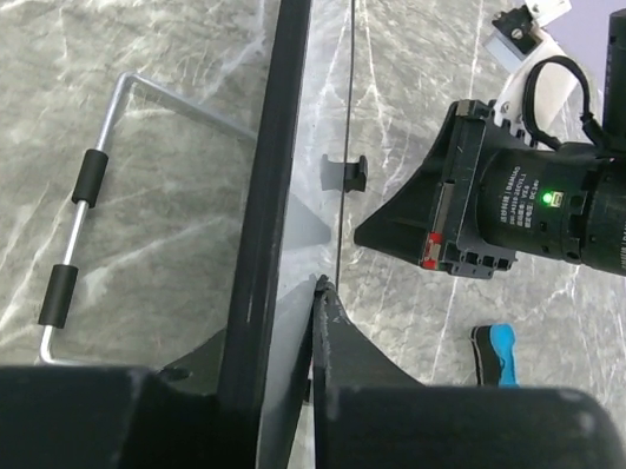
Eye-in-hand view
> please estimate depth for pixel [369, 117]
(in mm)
I'd say 378 millimetres.
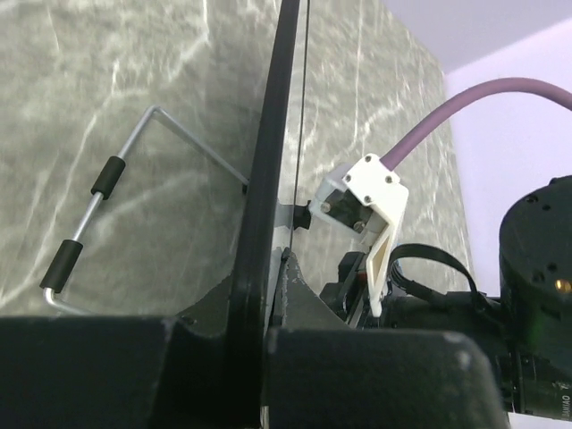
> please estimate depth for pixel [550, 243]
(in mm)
I'd say 121 millimetres.
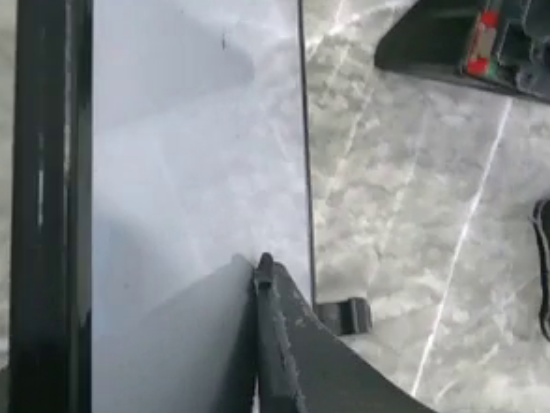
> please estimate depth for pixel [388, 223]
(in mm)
I'd say 318 millimetres.
